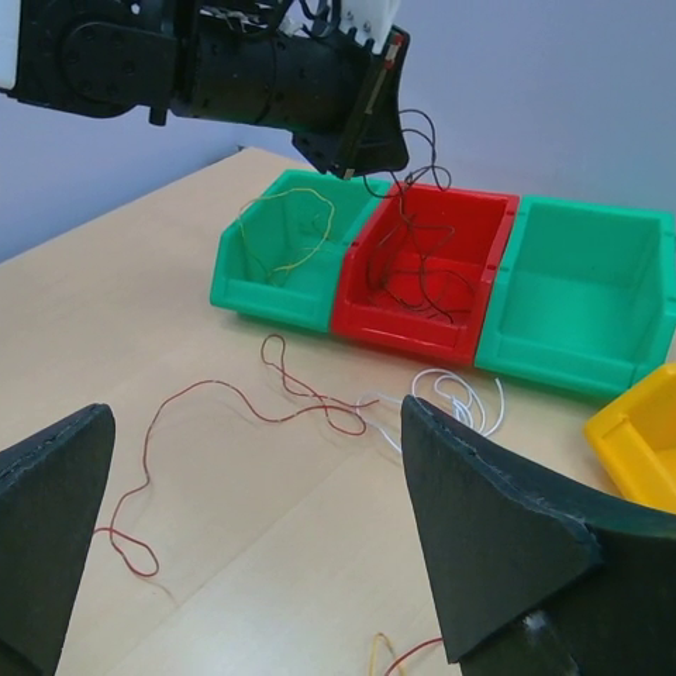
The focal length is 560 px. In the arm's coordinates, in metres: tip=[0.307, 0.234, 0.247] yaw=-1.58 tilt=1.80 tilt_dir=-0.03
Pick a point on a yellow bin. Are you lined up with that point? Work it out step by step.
Yellow bin: pixel (655, 437)
Spot straight below the gripper: below the image
Error right in the image ≈ 0.240 m
Error up in the image ≈ 0.146 m
Image right, in the arm's axes = (cos(yaw), sin(yaw)) = (cos(-1.58), sin(-1.58)) = (-0.009, -1.000)
Image up, in the arm's axes = (-sin(yaw), cos(yaw)) = (1.000, -0.009)
Move = error right * image right + error up * image up = 0.240 * (-0.009, -1.000) + 0.146 * (1.000, -0.009) = (0.144, -0.241) m
Goal = tip + move = (0.307, 0.234) + (0.144, -0.241) = (0.451, -0.007) m
Length of the move = sqrt(0.144^2 + (-0.241)^2) = 0.281 m
Lined up (within 0.02 m)? 0.281 >= 0.02, so no
